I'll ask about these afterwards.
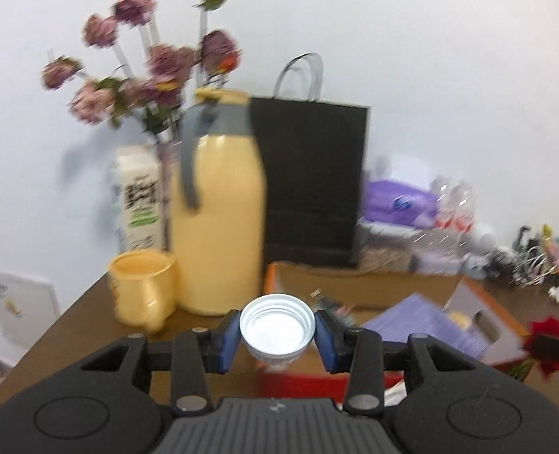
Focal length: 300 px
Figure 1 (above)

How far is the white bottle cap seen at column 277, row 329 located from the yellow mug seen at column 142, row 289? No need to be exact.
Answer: 10 inches
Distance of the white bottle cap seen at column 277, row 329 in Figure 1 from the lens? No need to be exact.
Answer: 5 inches
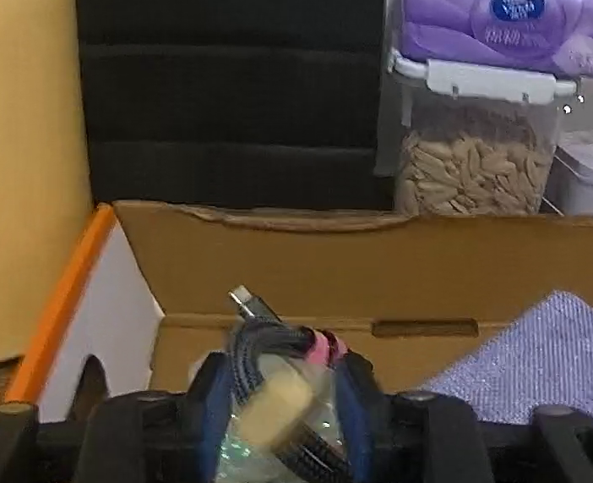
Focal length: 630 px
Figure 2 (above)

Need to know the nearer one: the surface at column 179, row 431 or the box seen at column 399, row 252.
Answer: the surface at column 179, row 431
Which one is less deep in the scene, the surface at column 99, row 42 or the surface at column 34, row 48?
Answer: the surface at column 34, row 48
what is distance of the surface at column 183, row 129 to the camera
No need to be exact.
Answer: 15 inches
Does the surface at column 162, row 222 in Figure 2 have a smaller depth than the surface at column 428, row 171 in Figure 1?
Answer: yep
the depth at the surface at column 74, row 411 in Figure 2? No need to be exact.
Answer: 8 inches
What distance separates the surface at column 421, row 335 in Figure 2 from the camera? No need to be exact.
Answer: 13 inches
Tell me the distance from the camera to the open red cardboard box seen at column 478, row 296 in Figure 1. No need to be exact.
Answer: 15 inches
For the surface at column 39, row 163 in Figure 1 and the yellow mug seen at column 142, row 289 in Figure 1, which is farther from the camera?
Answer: the surface at column 39, row 163 in Figure 1
